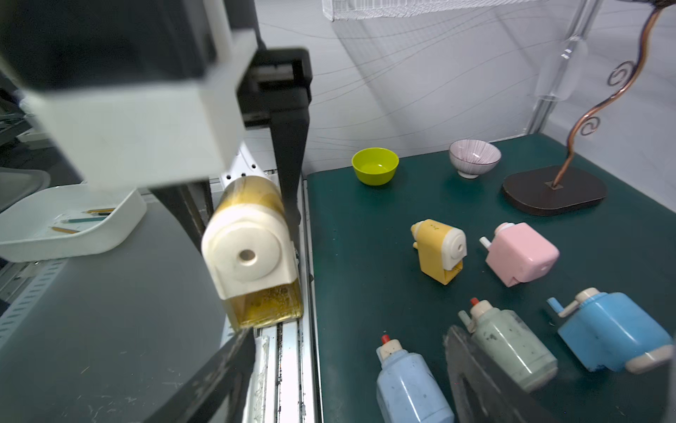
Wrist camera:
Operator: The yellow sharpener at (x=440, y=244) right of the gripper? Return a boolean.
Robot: True
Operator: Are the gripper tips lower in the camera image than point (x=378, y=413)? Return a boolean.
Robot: False.
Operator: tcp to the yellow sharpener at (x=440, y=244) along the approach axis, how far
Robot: 23.0 centimetres.
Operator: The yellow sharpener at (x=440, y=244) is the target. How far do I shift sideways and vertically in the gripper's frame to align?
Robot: Right: 13.5 centimetres and down: 11.6 centimetres.
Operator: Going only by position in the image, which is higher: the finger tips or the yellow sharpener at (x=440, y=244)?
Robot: The yellow sharpener at (x=440, y=244).
